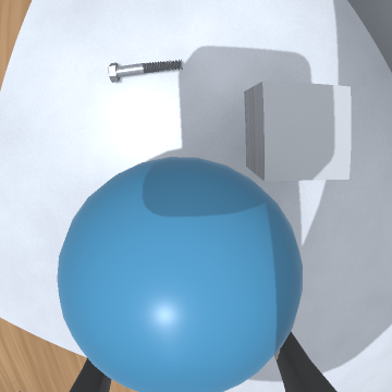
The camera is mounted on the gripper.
The spot at (37, 307) to the block near (298, 130), how far in mm? Roughly is fine.
136
Tell me how far into the scene the bolt near (141, 69) sits, measured from the camera. In mm, please. Roughly is fine.
91
What's the distance between the bolt near (141, 69) and the ball near (180, 277) in mm? Roughly is fine.
74
Tell me how far into the scene the ball near (180, 277) sits, measured from the camera. In mm, please. Roughly is fine.
47
When you look at this picture and think about how far things are from the camera, which would you say is nearer, the block near (298, 130) or the spot at (65, 144)?
block near (298, 130)
which is nearer, the spot at (146, 89) or the spot at (71, 239)
spot at (71, 239)
